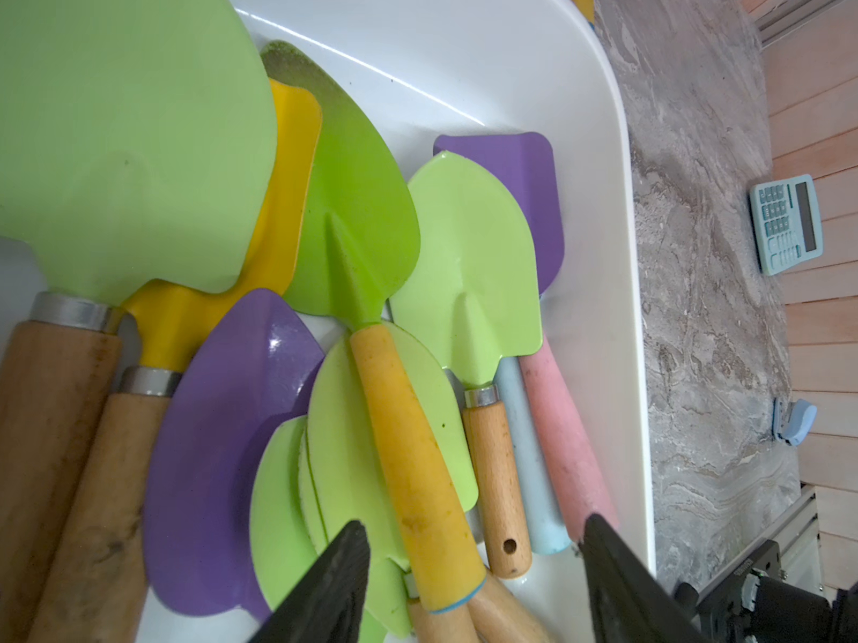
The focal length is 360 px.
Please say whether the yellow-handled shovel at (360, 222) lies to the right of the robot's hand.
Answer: No.
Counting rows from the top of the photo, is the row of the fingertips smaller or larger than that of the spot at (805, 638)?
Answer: The row number is smaller for the fingertips.
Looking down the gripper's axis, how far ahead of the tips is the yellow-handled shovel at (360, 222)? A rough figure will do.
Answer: Still 0.10m.
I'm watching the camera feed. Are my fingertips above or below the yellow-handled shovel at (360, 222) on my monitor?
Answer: In the image, the fingertips are below the yellow-handled shovel at (360, 222).
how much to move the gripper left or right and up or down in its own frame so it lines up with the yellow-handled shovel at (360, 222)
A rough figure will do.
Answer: Move 0.05m to the left and 0.06m up.
